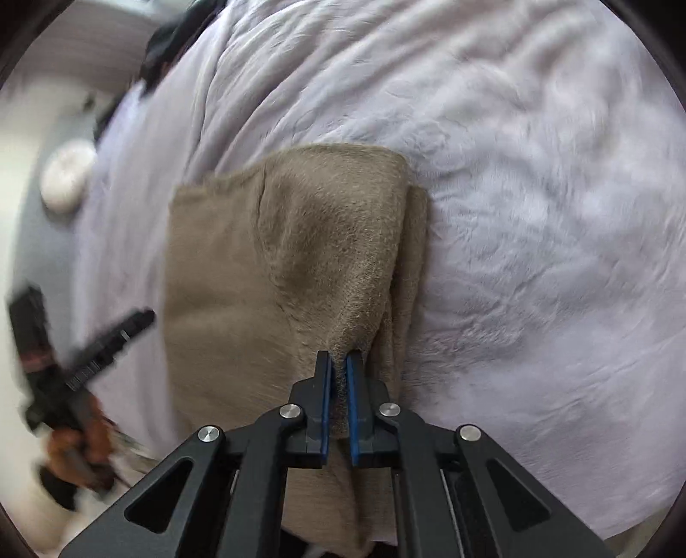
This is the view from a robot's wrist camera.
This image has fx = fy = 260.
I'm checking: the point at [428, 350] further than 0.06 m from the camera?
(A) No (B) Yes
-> (B)
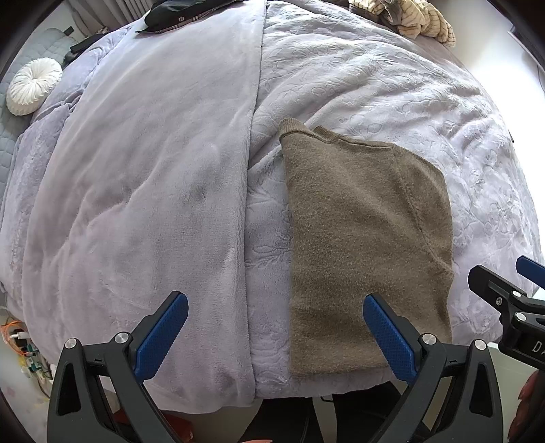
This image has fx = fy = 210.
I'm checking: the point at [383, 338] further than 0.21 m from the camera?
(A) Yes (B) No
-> (B)
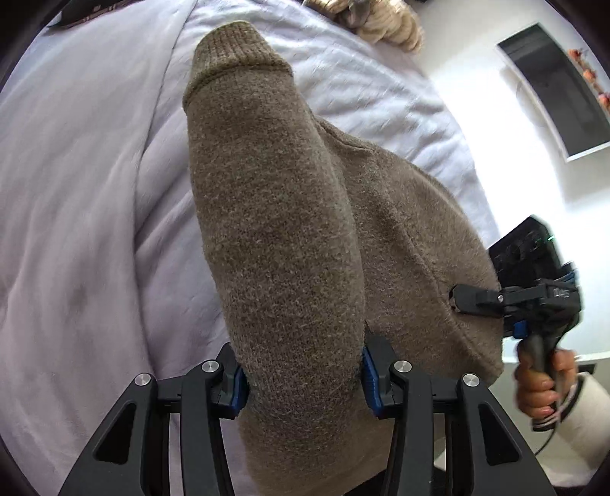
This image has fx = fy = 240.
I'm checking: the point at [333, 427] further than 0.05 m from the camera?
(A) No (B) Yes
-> (B)
